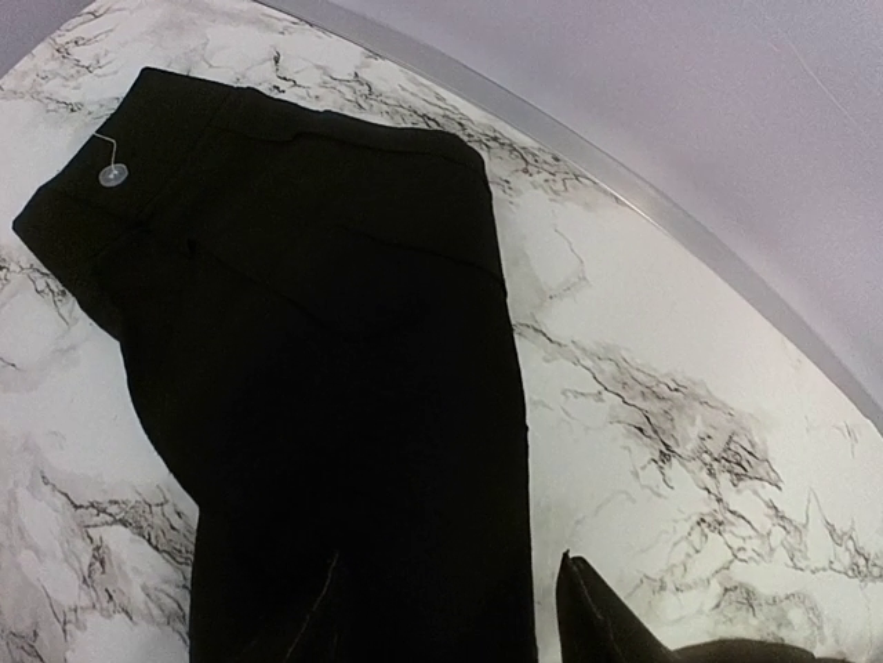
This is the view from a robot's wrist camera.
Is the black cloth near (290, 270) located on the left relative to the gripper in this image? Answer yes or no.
Yes.
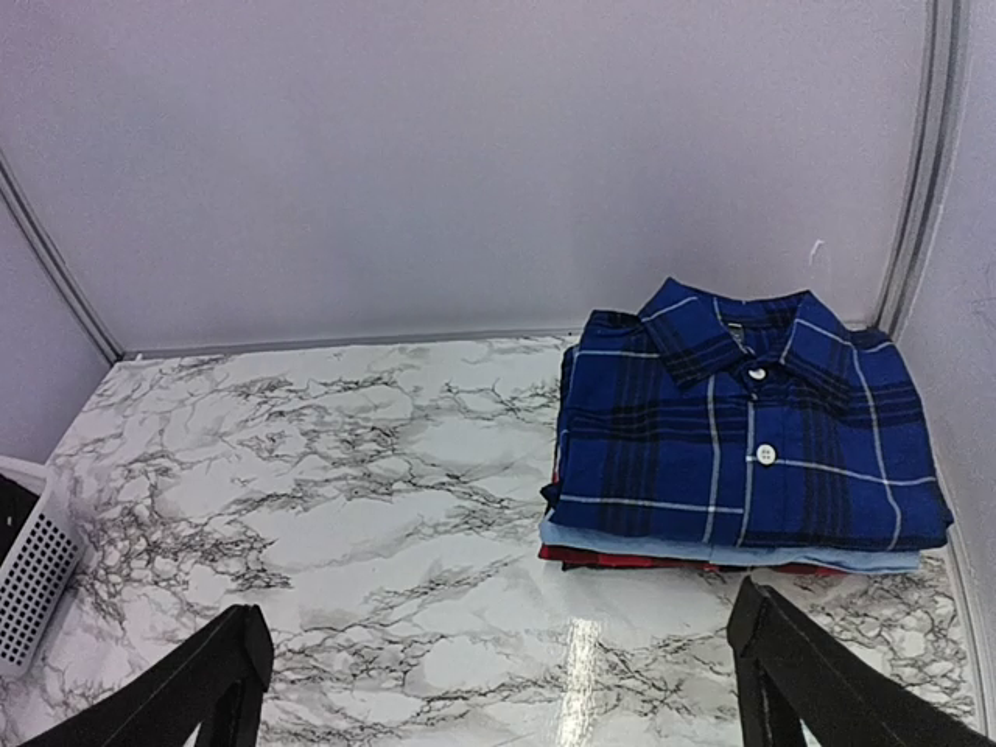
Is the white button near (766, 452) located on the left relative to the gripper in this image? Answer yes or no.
No.
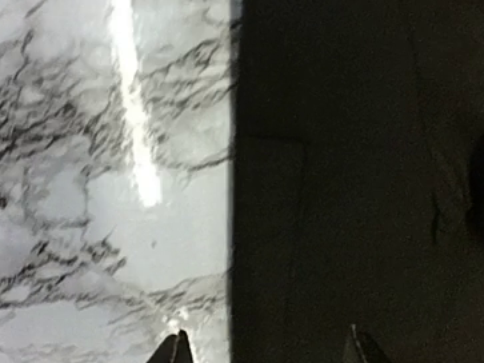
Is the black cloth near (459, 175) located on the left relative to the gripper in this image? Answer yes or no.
No.
